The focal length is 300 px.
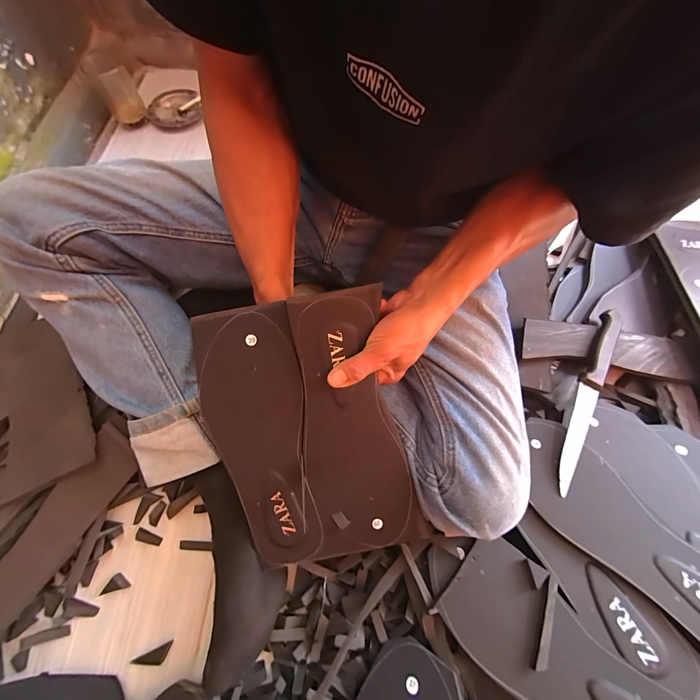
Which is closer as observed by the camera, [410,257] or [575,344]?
[410,257]

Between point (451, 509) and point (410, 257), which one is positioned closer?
point (451, 509)

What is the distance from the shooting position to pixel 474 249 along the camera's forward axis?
0.28m

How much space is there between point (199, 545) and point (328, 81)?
494 millimetres

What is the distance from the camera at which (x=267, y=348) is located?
0.29 m

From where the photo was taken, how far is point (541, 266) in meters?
0.47

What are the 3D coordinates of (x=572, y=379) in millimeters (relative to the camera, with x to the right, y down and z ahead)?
(304, 40, 414)

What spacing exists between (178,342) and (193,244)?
11.8 cm

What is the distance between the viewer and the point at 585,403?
371mm

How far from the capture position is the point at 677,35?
0.15 metres

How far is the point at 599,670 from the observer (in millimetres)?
258

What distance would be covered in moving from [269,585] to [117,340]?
30.2cm

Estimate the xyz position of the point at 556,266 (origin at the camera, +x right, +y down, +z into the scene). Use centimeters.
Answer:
(34.0, -13.7, 49.8)

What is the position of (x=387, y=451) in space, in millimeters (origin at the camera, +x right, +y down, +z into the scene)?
(37, 100, 299)

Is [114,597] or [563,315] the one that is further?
[563,315]

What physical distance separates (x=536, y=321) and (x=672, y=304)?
0.721 feet

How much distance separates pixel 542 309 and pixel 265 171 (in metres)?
0.41

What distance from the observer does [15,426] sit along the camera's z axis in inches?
14.47

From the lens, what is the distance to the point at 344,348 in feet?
0.91

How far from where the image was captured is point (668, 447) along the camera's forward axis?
356 mm

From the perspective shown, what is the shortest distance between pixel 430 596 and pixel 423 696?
0.237 ft
